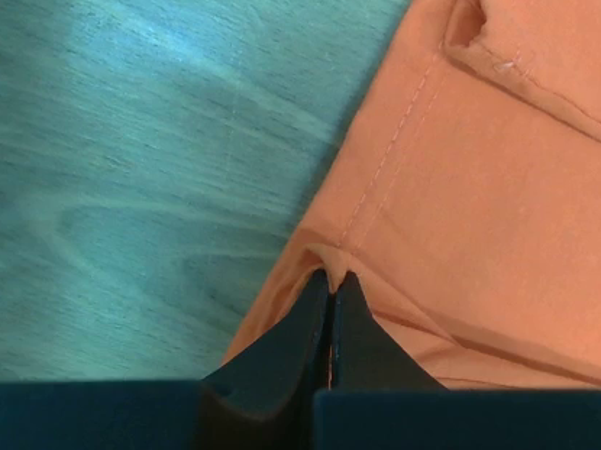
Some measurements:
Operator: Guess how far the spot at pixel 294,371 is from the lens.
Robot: It's about 84 mm away.
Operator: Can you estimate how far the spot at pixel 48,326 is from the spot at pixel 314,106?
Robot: roughly 95 mm
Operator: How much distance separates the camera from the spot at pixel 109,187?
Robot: Roughly 157 mm.
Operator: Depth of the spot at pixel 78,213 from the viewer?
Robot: About 158 mm.
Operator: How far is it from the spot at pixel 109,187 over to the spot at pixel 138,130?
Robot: It comes to 17 mm.
